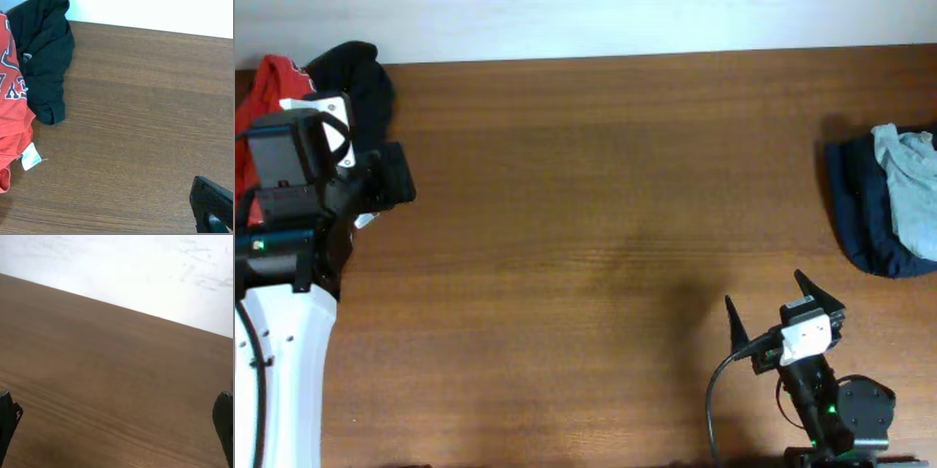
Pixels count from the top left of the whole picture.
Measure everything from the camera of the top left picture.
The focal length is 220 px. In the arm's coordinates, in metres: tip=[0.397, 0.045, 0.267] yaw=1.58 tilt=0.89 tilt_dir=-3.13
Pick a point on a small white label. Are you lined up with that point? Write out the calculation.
Small white label: at (31, 157)
Spot straight below the gripper: (85, 206)
Error right in the picture ≈ -0.092 m
Error up in the picture ≈ 0.075 m
Picture right, in the arm's axes = (cos(yaw), sin(yaw)) = (cos(1.58), sin(1.58)) = (-0.009, 1.000)
Picture up, in the arm's axes = (-sin(yaw), cos(yaw)) = (-1.000, -0.009)
Move = error right × picture right + error up × picture up = -0.092 × (-0.009, 1.000) + 0.075 × (-1.000, -0.009) = (-0.074, -0.093) m
Goal = tip + move = (0.397, 0.045) + (-0.074, -0.093) = (0.323, -0.048) m
Distance to move = √((-0.074)² + (-0.093)²) = 0.119 m
Lined up (within 0.02 m)? 0.119 ≥ 0.02, so no
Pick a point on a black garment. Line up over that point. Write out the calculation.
Black garment: at (45, 50)
Spot straight below the gripper: (85, 206)
Error right in the picture ≈ -0.078 m
Error up in the picture ≈ 0.267 m
Picture right, in the arm's axes = (cos(yaw), sin(yaw)) = (cos(1.58), sin(1.58)) = (-0.009, 1.000)
Picture up, in the arm's axes = (-sin(yaw), cos(yaw)) = (-1.000, -0.009)
Move = error right × picture right + error up × picture up = -0.078 × (-0.009, 1.000) + 0.267 × (-1.000, -0.009) = (-0.266, -0.080) m
Goal = tip + move = (0.397, 0.045) + (-0.266, -0.080) = (0.131, -0.035) m
Distance to move = √((-0.266)² + (-0.080)²) = 0.278 m
Lined up already (within 0.02 m)? 0.278 ≥ 0.02, so no
